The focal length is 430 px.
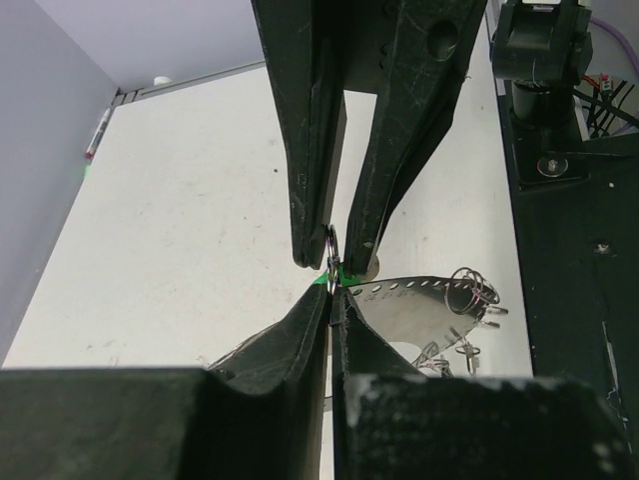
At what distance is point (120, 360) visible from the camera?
56.0 centimetres

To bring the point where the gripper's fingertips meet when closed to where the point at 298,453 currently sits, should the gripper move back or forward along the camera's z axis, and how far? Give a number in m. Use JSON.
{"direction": "back", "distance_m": 0.076}

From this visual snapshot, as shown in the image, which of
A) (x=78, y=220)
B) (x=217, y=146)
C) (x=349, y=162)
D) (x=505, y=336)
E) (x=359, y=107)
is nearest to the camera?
(x=505, y=336)

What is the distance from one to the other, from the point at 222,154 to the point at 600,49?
53.6 centimetres

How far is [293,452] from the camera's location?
6.8 cm

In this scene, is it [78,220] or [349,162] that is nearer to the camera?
[349,162]

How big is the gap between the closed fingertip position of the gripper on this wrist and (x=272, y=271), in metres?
0.392

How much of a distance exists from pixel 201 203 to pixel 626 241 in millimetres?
534

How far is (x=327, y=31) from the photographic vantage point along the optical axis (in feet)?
0.418

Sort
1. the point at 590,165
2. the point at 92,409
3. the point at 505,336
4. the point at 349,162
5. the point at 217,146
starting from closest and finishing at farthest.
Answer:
the point at 92,409 < the point at 505,336 < the point at 590,165 < the point at 349,162 < the point at 217,146

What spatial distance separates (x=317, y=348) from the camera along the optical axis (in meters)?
0.107

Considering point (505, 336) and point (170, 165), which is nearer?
point (505, 336)

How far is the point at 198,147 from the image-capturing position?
2.354ft

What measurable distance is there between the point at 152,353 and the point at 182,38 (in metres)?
0.586

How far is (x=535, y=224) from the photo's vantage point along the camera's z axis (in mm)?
431

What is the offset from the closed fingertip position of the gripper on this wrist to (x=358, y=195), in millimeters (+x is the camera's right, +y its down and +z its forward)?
(8, -33, -12)

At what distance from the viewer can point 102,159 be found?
0.813m

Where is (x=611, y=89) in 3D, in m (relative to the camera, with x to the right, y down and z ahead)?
(0.337, -0.173, 0.475)

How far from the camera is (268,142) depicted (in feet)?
2.152

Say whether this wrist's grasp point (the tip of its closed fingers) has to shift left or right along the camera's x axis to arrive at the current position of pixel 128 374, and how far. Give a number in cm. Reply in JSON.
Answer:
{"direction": "left", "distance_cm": 1.9}

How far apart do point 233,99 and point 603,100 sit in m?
0.551

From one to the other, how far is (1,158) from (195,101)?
0.318m

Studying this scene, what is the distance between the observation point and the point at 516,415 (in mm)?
30

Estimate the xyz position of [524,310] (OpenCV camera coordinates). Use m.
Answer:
(0.195, 0.067, 0.397)

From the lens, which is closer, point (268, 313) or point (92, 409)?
point (92, 409)

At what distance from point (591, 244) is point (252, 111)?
0.529 m

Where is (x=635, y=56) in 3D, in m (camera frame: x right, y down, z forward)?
(0.367, -0.213, 0.476)
